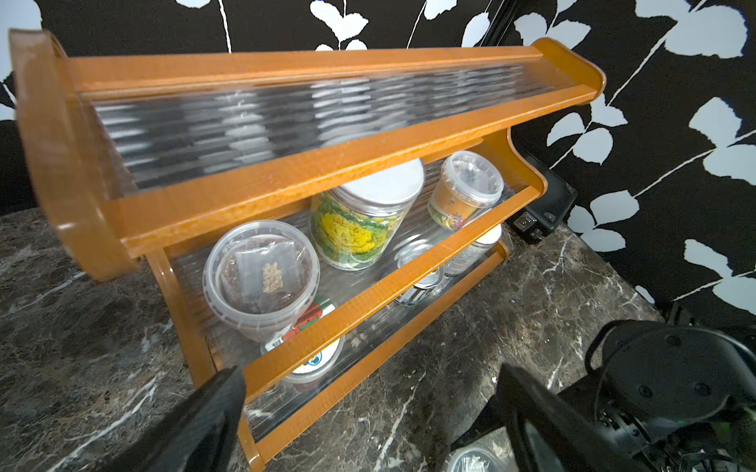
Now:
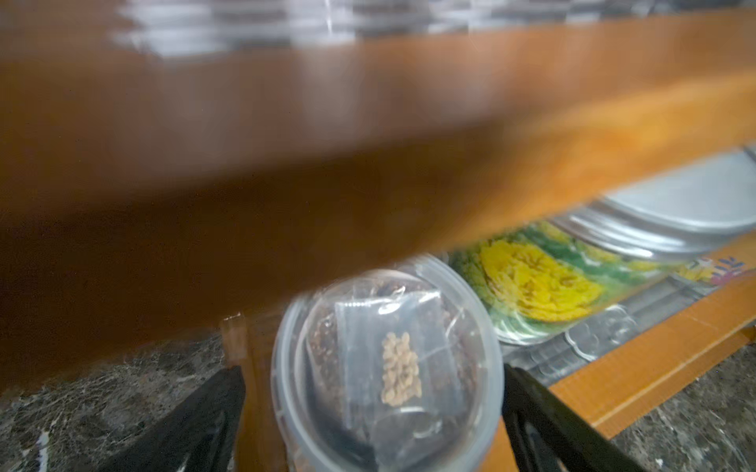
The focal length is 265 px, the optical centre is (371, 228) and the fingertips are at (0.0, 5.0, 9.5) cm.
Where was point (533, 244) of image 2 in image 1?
[338, 214]
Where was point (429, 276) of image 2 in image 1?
[289, 235]
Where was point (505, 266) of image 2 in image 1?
[332, 226]
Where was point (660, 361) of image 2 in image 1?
[422, 268]
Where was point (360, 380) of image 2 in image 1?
[251, 286]
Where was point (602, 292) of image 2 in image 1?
[371, 233]
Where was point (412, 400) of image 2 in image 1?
[278, 289]
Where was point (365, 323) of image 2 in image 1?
[253, 260]
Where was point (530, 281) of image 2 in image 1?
[343, 232]
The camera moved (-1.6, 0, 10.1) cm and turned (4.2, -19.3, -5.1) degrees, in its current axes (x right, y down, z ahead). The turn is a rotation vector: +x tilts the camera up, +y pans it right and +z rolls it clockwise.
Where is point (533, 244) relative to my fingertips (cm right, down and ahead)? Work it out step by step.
Same point in image 1: (338, 214)
Lens distortion: small
Without the rotation = (338, 214) rotated by (-4.2, 19.3, 5.1) degrees = (429, 235)
Disparity in x = 429 - 533 = -104 px
Pixels from centre = 429 - 371 = 58 px
Depth = (focal length * move right - pixels from centre * move ahead) / disparity = (265 * (-1.6) - 58 * 10.1) / (-104) = (-424 - 585.8) / (-104) = -1009.8 / (-104) = 9.7 cm
Right of the camera = (x - centre x) * depth / focal length = (533 - 371) * 9.7 / 265 = 5.9 cm
Down from the camera = (y - centre y) * depth / focal length = (244 - 228) * 9.7 / 265 = 0.6 cm
From the fingertips = (right, down, depth) - fingertips = (5.9, 0.6, 9.7) - (0.0, 5.0, 9.5) = (5.9, -4.4, 0.2) cm
Between the fingers? no
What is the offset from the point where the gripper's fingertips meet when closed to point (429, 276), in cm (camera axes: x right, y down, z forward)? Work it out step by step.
Same point in image 1: (289, 235)
Lens distortion: small
Without the rotation = (289, 235) rotated by (-4.2, 19.3, 5.1) degrees = (379, 251)
Disparity in x = 379 - 429 = -50 px
Pixels from centre = 379 - 371 = 8 px
Depth = (focal length * move right - pixels from centre * move ahead) / disparity = (265 * (-1.6) - 8 * 10.1) / (-50) = (-424 - 80.8) / (-50) = -504.8 / (-50) = 10.1 cm
Right of the camera = (x - centre x) * depth / focal length = (429 - 371) * 10.1 / 265 = 2.2 cm
Down from the camera = (y - centre y) * depth / focal length = (276 - 228) * 10.1 / 265 = 1.8 cm
From the fingertips = (right, down, depth) - fingertips = (2.2, 1.8, 10.1) - (0.0, 5.0, 9.5) = (2.2, -3.2, 0.6) cm
Between the fingers? no
